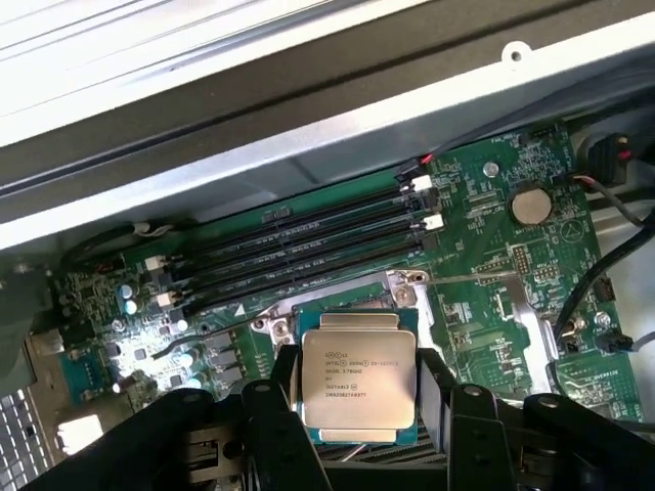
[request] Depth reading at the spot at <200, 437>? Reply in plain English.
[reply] Approximately 92 mm.
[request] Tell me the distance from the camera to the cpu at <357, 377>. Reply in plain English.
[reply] I'd estimate 134 mm.
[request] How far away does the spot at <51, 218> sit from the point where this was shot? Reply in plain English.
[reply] I'd say 78 mm.
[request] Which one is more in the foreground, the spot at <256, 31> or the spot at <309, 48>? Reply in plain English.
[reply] It looks like the spot at <309, 48> is nearer.
